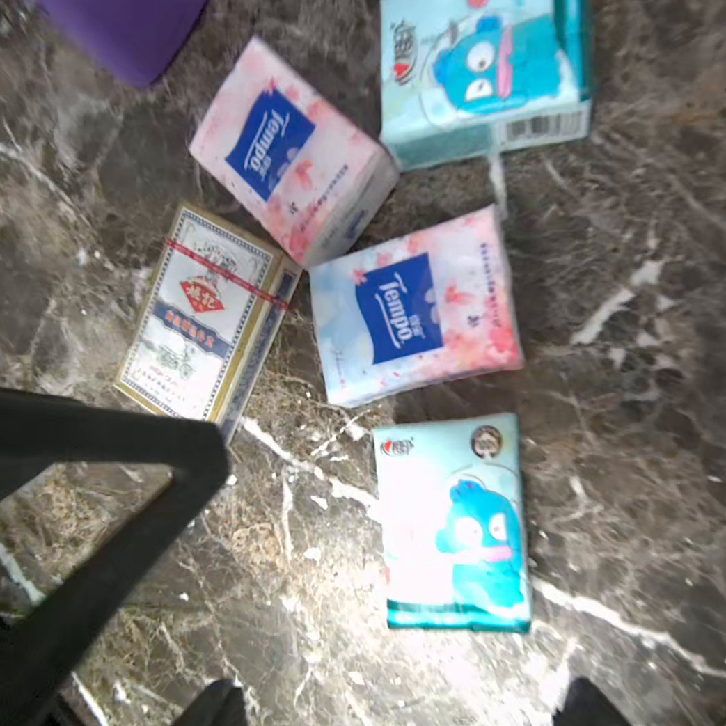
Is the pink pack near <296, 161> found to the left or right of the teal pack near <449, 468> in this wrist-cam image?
Left

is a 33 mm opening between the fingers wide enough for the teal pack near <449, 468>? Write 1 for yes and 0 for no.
0

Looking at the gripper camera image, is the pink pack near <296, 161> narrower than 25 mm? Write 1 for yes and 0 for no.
0

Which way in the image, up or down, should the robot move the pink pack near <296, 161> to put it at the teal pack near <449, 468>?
Down

